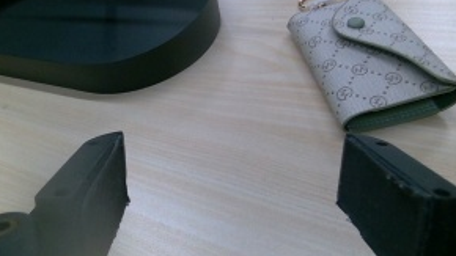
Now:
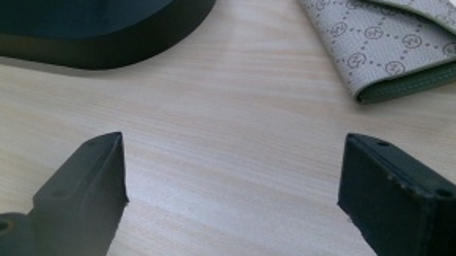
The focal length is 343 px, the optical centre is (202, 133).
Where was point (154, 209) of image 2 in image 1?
[156, 225]
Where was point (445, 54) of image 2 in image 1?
[422, 90]
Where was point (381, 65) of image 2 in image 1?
[366, 98]
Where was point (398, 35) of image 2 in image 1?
[381, 72]
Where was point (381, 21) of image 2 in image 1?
[366, 59]
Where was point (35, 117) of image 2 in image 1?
[43, 135]
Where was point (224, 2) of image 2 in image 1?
[224, 36]
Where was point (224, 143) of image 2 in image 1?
[222, 165]
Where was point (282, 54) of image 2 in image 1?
[277, 85]
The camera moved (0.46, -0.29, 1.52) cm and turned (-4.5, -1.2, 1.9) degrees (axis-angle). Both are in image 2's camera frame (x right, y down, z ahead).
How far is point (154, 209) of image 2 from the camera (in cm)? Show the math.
Same point in image 1: (156, 225)
Lens distortion: small
Corrected for the turn = (156, 225) rotated by (4.5, 1.2, -1.9) degrees = (167, 198)
Shift in x = 167 - 154 = 13 px
Pixels from centre = 167 - 202 = -35 px
Depth = (focal length · move right - pixels from centre · move ahead) / shift = (343 · 0.46 - (-35) · 1.52) / 13 = (157.78 - (-53.2)) / 13 = 210.98 / 13 = 16.2 cm
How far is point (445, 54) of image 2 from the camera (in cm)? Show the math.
Same point in image 1: (422, 90)
Lens distortion: small
Corrected for the turn = (422, 90) rotated by (4.5, 1.2, -1.9) degrees = (433, 54)
Shift in x = 433 - 445 = -12 px
Pixels from centre = 433 - 202 = 231 px
Depth = (focal length · move right - pixels from centre · move ahead) / shift = (343 · 0.46 - 231 · 1.52) / (-12) = (157.78 - 351.12) / (-12) = -193.34 / (-12) = 16.1 cm
